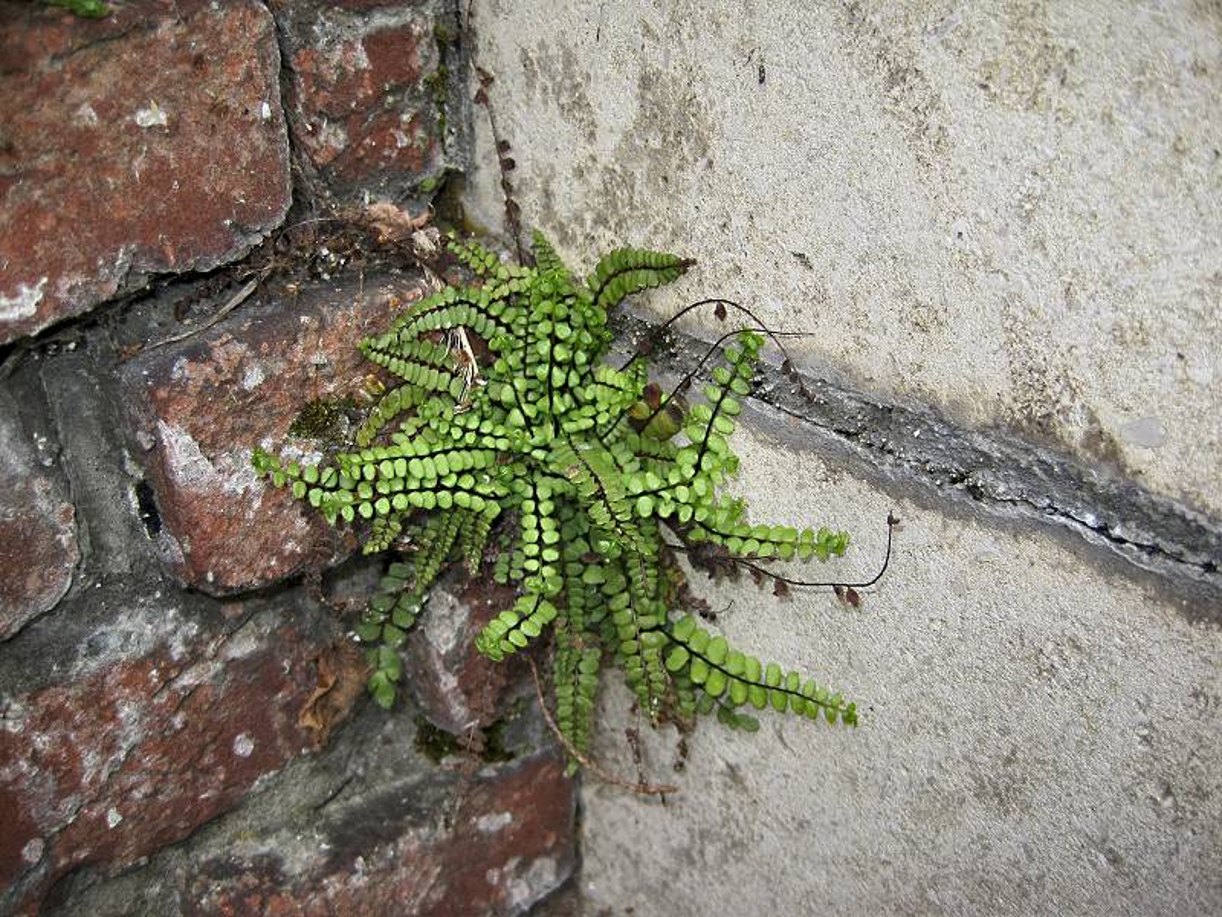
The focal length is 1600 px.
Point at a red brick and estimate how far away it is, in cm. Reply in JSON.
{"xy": [240, 417], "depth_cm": 46.0}
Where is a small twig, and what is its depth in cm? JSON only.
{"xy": [584, 758], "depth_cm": 49.8}
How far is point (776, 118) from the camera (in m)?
0.431
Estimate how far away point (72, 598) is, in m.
0.451
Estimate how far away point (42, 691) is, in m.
0.450
